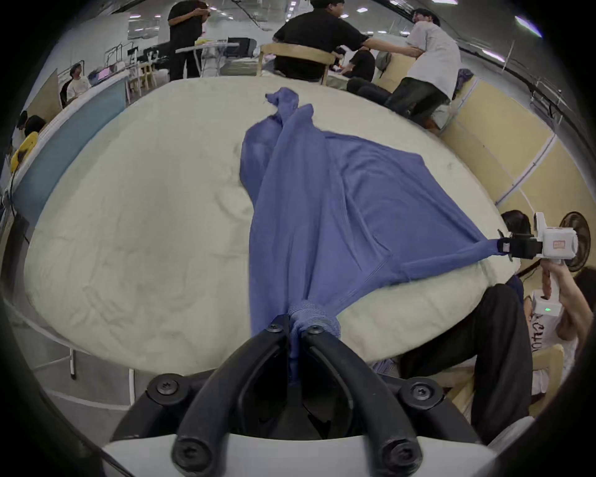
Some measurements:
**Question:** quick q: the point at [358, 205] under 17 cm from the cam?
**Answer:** nope

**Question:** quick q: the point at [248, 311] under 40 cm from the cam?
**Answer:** yep

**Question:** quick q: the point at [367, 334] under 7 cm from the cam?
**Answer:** nope

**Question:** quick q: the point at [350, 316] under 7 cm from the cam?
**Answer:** nope

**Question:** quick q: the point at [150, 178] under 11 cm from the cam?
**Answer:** nope

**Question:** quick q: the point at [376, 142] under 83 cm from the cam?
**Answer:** yep

